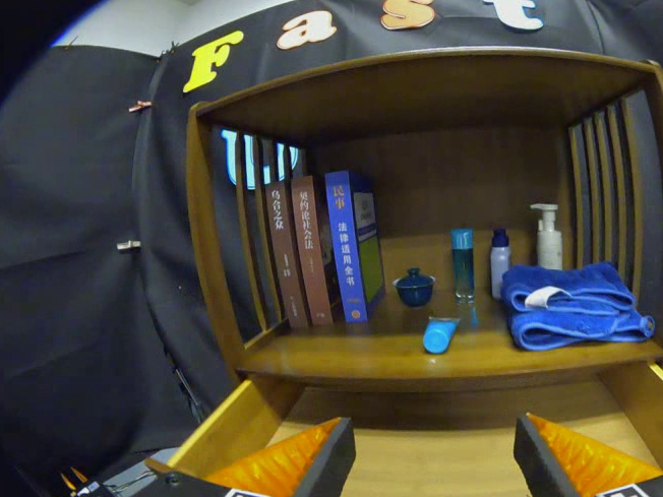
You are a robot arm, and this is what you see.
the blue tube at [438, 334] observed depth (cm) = 35.8
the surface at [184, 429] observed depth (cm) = 133.4
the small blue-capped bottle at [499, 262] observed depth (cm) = 48.3
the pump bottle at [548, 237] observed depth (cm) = 45.5
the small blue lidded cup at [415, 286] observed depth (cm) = 53.7
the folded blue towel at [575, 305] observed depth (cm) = 29.2
